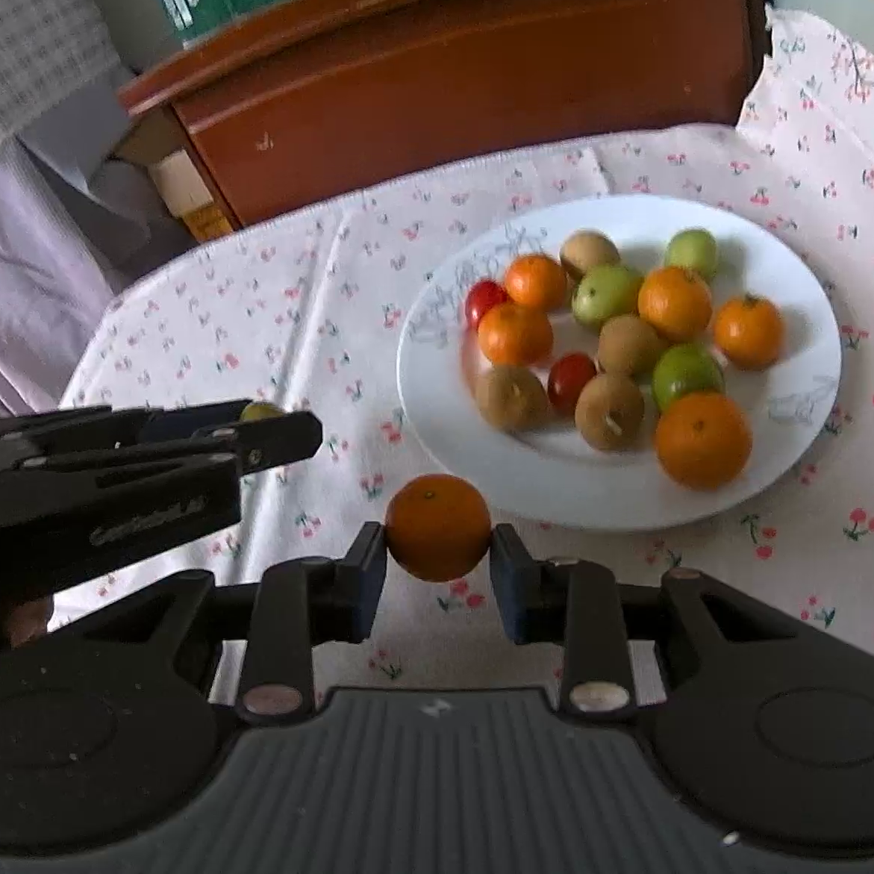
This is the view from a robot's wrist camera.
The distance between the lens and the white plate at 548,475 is 8.1 inches.
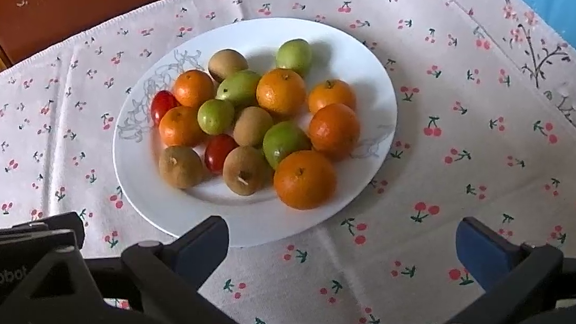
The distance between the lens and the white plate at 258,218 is 8.6 inches.
